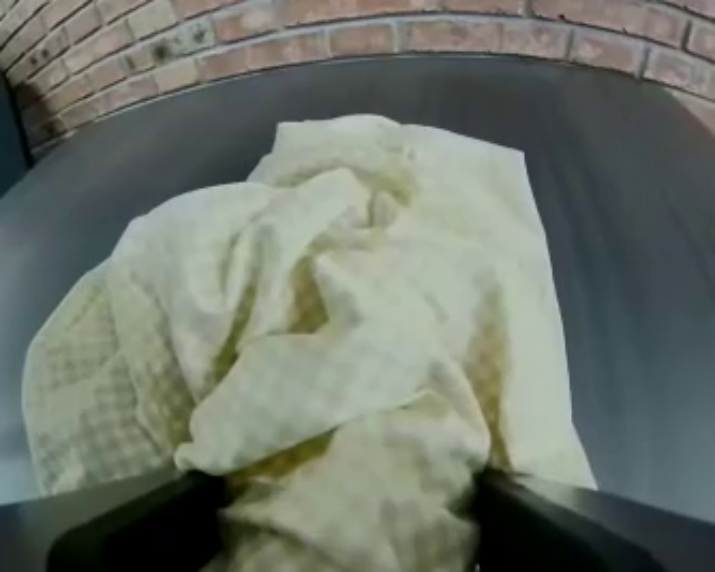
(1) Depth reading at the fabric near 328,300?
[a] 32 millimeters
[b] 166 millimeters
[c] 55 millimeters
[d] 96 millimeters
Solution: d
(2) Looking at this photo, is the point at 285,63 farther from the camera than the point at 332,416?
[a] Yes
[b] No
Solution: a
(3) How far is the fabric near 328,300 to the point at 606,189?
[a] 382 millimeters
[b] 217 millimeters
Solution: b
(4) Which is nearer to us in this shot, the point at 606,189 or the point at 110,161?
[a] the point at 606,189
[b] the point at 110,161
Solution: a
